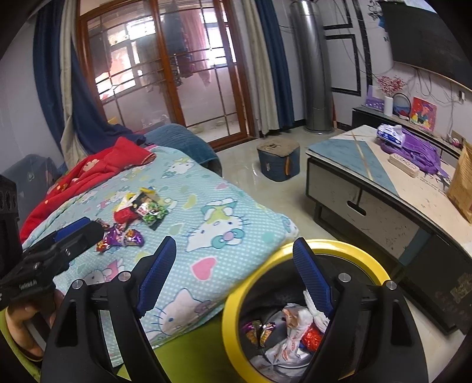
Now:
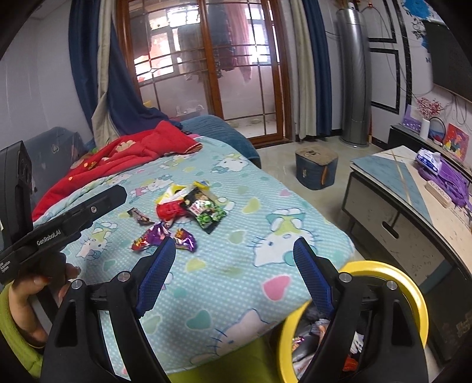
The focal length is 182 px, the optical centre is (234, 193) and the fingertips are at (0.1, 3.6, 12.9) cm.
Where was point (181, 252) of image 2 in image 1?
[132, 248]
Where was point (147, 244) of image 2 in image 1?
[107, 246]
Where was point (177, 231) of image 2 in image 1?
[128, 231]
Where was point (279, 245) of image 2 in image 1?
[209, 232]
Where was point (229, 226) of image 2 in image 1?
[170, 221]
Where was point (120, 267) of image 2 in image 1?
[89, 268]
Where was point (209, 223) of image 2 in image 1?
[154, 221]
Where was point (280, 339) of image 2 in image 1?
[222, 318]
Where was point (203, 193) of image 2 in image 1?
[148, 196]
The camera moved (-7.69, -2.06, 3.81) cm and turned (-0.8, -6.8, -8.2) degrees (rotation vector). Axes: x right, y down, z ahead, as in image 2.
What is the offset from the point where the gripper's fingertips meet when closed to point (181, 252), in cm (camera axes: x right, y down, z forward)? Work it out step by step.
Same point in image 1: (132, 248)
Lens distortion: too large to triangulate
Estimated depth ≈ 25.5 cm
Right of the camera ≈ -8.0 cm
Down from the camera ≈ 8.8 cm
Offset = (right, down, depth) − fingertips = (-8.0, 8.8, 25.5) − (0.1, 3.6, 12.9) = (-8.1, 5.2, 12.6) cm
Is that point where the fingertips would close? no
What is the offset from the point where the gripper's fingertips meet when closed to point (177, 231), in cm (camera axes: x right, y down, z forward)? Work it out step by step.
Same point in image 1: (128, 231)
Lens distortion: too large to triangulate
Estimated depth ≈ 27.6 cm
Right of the camera ≈ -9.1 cm
Down from the camera ≈ 6.0 cm
Offset = (right, down, depth) − fingertips = (-9.1, 6.0, 27.6) − (0.1, 3.6, 12.9) = (-9.2, 2.4, 14.7) cm
Is that point where the fingertips would close? no
